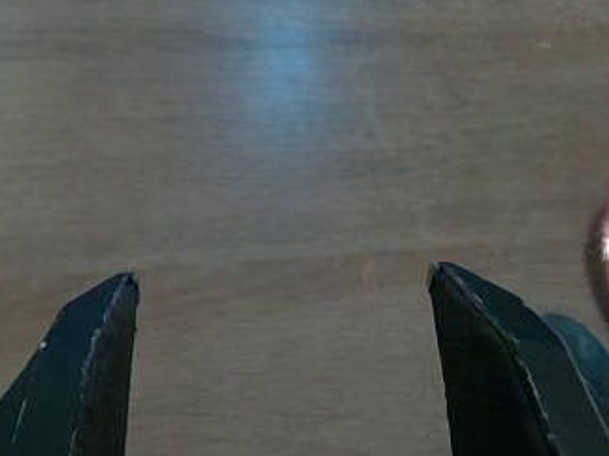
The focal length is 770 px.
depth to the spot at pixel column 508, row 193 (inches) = 13
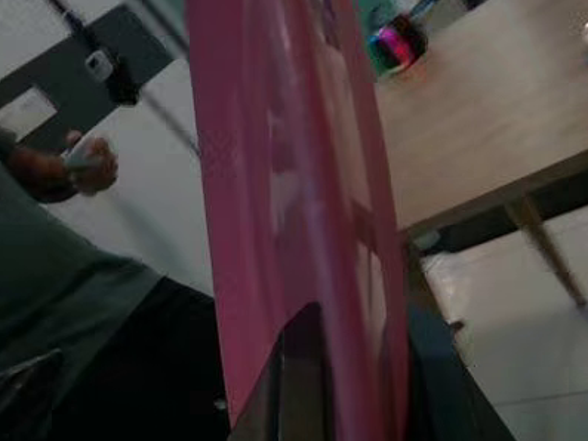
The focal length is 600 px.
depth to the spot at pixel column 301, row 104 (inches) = 3
